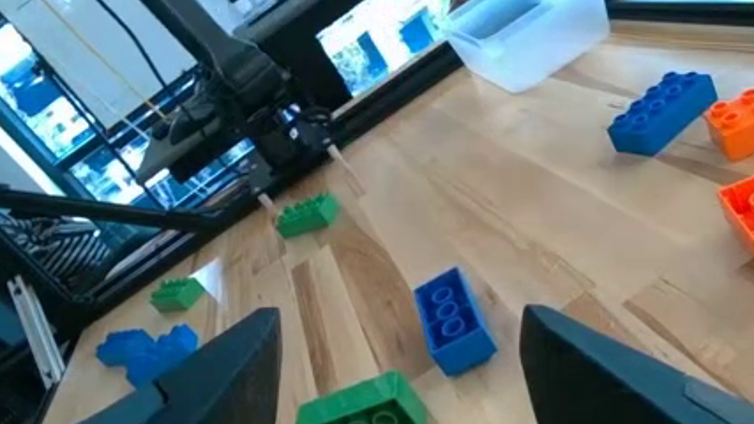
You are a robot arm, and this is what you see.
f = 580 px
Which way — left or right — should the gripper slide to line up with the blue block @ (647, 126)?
Right
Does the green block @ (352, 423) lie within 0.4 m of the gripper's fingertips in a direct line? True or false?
True
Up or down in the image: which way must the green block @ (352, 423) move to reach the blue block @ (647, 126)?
Up
